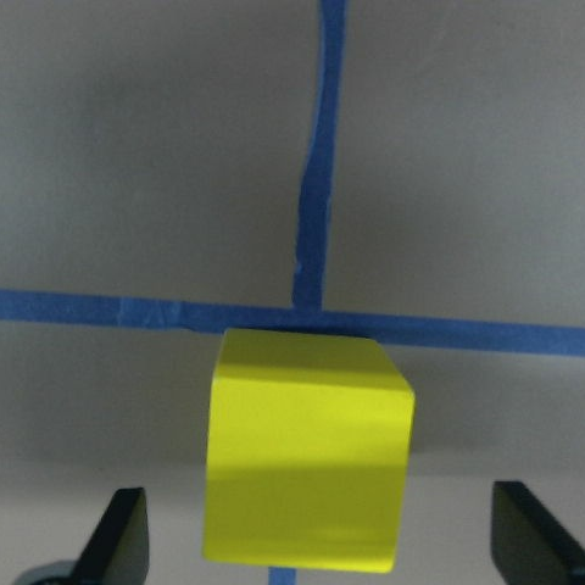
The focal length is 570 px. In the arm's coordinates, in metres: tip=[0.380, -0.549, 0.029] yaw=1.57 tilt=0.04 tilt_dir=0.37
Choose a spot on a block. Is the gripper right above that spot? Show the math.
Block: at (305, 451)
Spot straight below the gripper: (315, 497)
Offset right in the picture: about -0.004 m
Offset up in the picture: about 0.022 m
Picture right, in the arm's axes = (cos(yaw), sin(yaw)) = (cos(1.57), sin(1.57)) = (0.001, 1.000)
Picture up, in the arm's axes = (-sin(yaw), cos(yaw)) = (-1.000, 0.001)
Move = offset right * picture right + offset up * picture up = -0.004 * (0.001, 1.000) + 0.022 * (-1.000, 0.001) = (-0.022, -0.004) m
New position = tip + move = (0.380, -0.549) + (-0.022, -0.004) = (0.358, -0.553) m
Length of the move = sqrt((-0.022)^2 + (-0.004)^2) = 0.022 m
Lined up (within 0.02 m)? 0.022 >= 0.02, so no
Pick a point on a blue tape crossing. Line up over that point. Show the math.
Blue tape crossing: at (312, 315)
Spot straight below the gripper: (315, 497)
Offset right in the picture: about 0.003 m
Offset up in the picture: about 0.046 m
Picture right, in the arm's axes = (cos(yaw), sin(yaw)) = (cos(1.57), sin(1.57)) = (0.001, 1.000)
Picture up, in the arm's axes = (-sin(yaw), cos(yaw)) = (-1.000, 0.001)
Move = offset right * picture right + offset up * picture up = 0.003 * (0.001, 1.000) + 0.046 * (-1.000, 0.001) = (-0.046, 0.003) m
New position = tip + move = (0.380, -0.549) + (-0.046, 0.003) = (0.334, -0.546) m
Length of the move = sqrt((-0.046)^2 + 0.003^2) = 0.046 m
Lined up already (within 0.02 m)? 0.046 >= 0.02, so no
